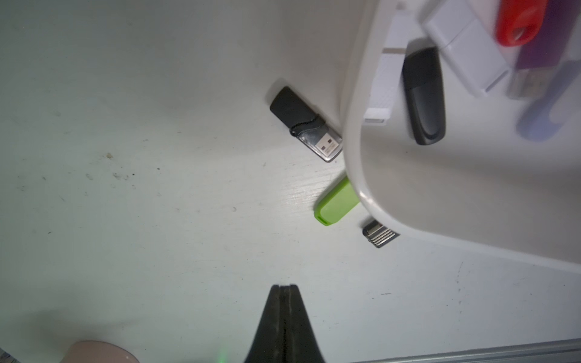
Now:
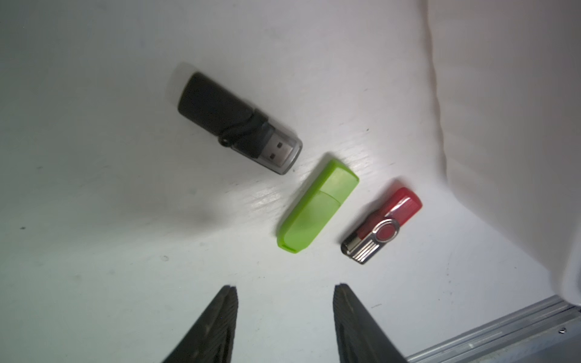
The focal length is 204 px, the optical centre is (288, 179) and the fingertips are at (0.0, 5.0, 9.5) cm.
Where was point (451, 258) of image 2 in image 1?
[462, 265]
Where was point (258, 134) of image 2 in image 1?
[317, 131]
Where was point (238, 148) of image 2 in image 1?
[301, 138]
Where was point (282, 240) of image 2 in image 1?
[318, 212]
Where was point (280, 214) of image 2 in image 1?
[319, 193]
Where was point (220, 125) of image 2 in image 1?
[292, 121]
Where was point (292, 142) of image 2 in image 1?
[339, 140]
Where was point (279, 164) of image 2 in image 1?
[327, 154]
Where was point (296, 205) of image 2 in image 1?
[333, 188]
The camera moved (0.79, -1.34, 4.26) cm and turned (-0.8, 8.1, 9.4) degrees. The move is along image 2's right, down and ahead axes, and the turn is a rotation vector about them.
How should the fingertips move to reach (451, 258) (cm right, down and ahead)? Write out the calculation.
Match in image 1: (462, 265)
Lens distortion: small
Corrected for the turn = (462, 265) rotated by (0.8, -8.1, -9.4) degrees = (426, 229)
Disparity in y = 229 - 258 = -29 px
Pixels from centre = 229 - 179 = 50 px
Depth = (focal length * move down - pixels from centre * move ahead) / disparity = (204 * (-1.34) - 50 * 4.26) / (-29) = (-273.36 - 213) / (-29) = -486.36 / (-29) = 16.8 cm
Right of the camera ~ 13.5 cm
Down from the camera ~ 6.1 cm
From the fingertips = (right, down, depth) - fingertips = (13.5, 6.1, 16.8) - (0.0, 5.0, 9.5) = (13.5, 1.1, 7.3) cm
Is that point where the fingertips would close? no
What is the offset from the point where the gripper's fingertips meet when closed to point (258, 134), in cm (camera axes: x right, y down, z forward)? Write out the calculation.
Match in image 1: (317, 131)
Lens distortion: small
Corrected for the turn = (317, 131) rotated by (0.8, -8.1, -9.4) degrees = (280, 127)
Disparity in x = 280 - 258 = 22 px
Pixels from centre = 280 - 288 = -8 px
Depth = (focal length * move right - pixels from centre * move ahead) / disparity = (204 * 0.79 - (-8) * 4.26) / 22 = (161.16 - (-34.08)) / 22 = 195.24 / 22 = 8.9 cm
Right of the camera ~ -1.3 cm
Down from the camera ~ -1.8 cm
From the fingertips = (right, down, depth) - fingertips = (-1.3, -1.8, 8.9) - (0.0, 5.0, 9.5) = (-1.3, -6.8, -0.6) cm
Is that point where the fingertips would close? no
